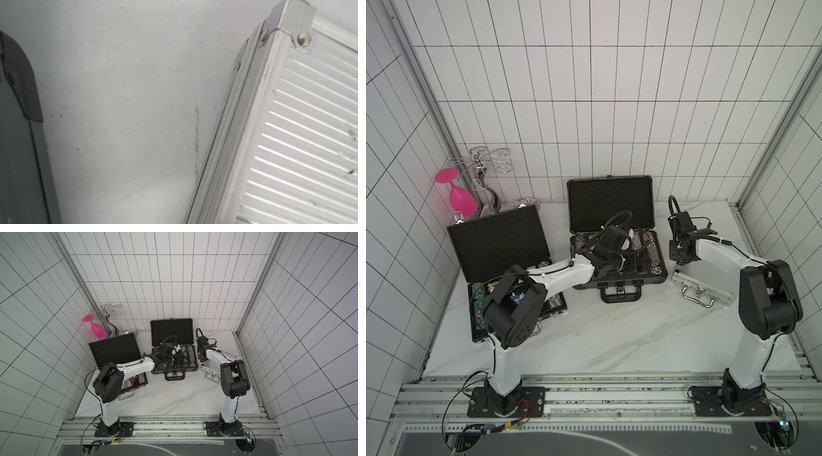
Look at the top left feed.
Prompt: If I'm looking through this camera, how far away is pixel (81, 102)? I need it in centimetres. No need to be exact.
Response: It's about 17cm away.

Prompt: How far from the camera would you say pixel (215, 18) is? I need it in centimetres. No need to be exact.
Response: Around 18cm.

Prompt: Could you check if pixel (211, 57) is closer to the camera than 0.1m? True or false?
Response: false

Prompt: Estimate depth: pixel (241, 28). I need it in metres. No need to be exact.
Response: The camera is 0.18m from pixel (241, 28).

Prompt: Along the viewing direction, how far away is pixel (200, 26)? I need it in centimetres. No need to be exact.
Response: Roughly 18cm.

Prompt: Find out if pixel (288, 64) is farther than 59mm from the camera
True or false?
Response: true

